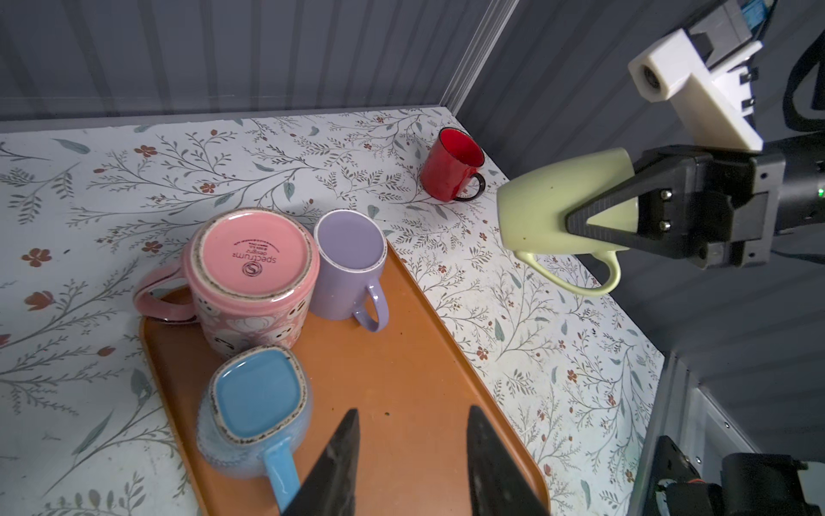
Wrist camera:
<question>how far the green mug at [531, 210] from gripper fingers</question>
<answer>approx 0.209 m</answer>
